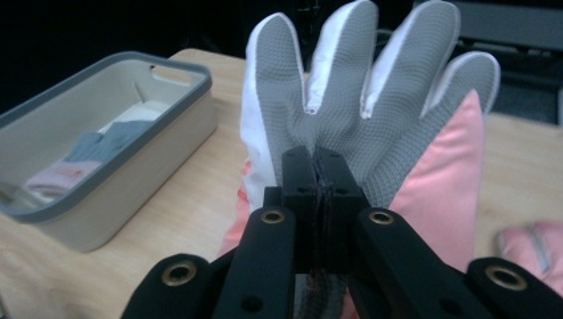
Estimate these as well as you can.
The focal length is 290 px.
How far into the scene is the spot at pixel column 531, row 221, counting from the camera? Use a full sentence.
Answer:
The camera is separated from the spot at pixel column 531, row 221 by 30.1 cm.
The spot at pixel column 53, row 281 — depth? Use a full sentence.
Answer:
The range from the camera to the spot at pixel column 53, row 281 is 29.0 cm.
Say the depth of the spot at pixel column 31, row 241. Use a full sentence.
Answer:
From the lens, the spot at pixel column 31, row 241 is about 32.4 cm away.
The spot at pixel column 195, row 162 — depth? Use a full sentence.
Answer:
The spot at pixel column 195, row 162 is at a depth of 39.4 cm.
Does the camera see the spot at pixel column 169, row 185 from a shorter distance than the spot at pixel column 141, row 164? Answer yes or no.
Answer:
no
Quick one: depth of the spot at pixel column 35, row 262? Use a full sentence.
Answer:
The spot at pixel column 35, row 262 appears at a camera distance of 30.5 cm.
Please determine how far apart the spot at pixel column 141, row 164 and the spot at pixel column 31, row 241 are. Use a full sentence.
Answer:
From the spot at pixel column 141, row 164 to the spot at pixel column 31, row 241 it is 15.5 cm.
